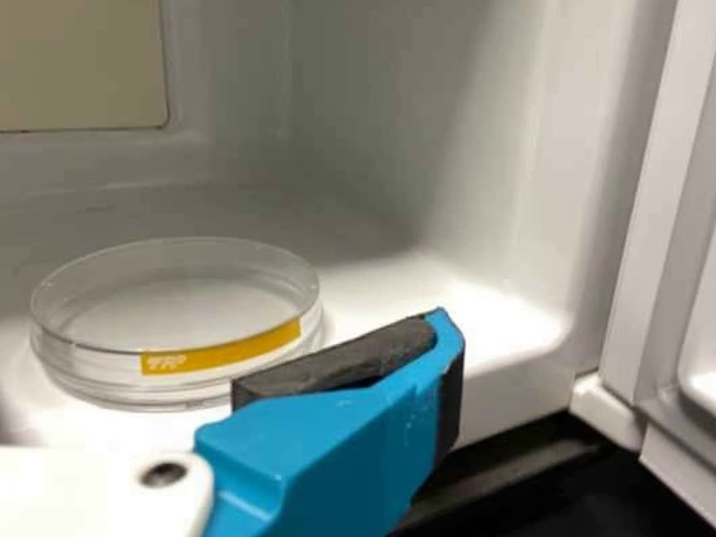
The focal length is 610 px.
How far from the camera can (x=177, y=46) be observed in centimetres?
37.7

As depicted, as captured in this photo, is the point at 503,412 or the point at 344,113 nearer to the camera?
the point at 503,412

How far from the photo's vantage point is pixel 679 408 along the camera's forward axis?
7.76 inches

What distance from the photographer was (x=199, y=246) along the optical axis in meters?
0.260

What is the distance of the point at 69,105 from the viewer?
0.364 meters

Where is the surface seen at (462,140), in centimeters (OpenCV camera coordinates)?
(4.6, -5.6, 26.4)

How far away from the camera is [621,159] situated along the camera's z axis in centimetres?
20.2

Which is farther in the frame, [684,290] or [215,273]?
[215,273]

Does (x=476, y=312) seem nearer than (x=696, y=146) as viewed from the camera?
No

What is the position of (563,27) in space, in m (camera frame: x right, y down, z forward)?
(0.069, -0.081, 0.205)

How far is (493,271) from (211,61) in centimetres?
24.0

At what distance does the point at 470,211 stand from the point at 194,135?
0.708 ft

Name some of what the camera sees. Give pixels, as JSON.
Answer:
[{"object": "clear petri dish", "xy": [177, 320]}]

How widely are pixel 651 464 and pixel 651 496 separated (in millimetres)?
48

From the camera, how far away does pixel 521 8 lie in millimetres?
221

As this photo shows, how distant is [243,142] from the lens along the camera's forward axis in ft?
1.366

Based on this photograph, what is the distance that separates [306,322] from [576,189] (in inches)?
4.12

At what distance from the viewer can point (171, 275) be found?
0.829 feet
